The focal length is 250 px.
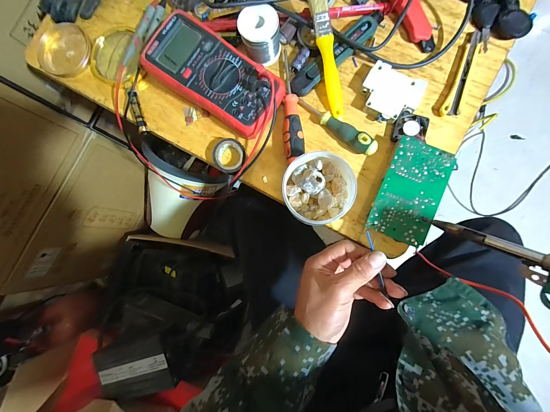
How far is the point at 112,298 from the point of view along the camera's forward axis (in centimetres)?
65.1

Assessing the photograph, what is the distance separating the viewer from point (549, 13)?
826 mm

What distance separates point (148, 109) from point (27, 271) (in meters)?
0.45

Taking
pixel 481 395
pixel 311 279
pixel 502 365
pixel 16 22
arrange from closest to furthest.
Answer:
pixel 311 279 → pixel 481 395 → pixel 502 365 → pixel 16 22

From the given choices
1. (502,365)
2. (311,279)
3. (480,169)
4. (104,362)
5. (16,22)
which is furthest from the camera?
(480,169)

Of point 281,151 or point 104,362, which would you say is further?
point 104,362

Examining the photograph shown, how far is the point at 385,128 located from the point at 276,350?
31.1 centimetres

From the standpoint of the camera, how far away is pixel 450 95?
33.1cm

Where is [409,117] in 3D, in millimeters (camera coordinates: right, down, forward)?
(179, -118, 330)

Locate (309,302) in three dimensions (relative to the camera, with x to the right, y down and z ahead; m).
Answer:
(0.038, 0.106, 0.271)

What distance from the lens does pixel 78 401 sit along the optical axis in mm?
629

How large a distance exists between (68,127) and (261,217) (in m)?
0.41

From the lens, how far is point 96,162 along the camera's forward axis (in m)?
0.56

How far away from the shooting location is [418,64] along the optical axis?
1.139 ft

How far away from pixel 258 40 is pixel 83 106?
521 mm

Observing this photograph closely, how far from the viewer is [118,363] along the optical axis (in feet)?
1.67

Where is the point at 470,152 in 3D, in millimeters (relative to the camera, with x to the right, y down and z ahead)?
(627, -170, 796)

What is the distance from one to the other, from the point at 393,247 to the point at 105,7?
1.855 ft

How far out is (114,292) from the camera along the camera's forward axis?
0.66 metres

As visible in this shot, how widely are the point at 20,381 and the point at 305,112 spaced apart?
0.73 meters

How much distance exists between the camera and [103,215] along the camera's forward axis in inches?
25.36

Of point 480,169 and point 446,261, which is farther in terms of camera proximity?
point 480,169

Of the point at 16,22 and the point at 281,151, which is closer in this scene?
the point at 281,151
